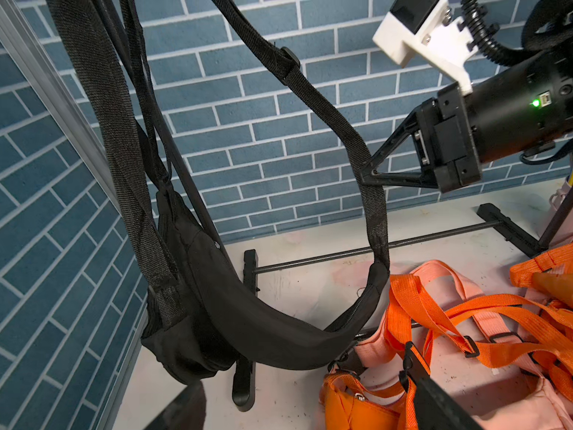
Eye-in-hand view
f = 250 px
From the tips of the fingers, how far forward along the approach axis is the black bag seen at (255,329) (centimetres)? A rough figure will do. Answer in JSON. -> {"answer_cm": 11}
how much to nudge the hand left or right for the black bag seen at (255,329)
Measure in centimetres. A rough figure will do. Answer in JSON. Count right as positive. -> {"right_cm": -5}
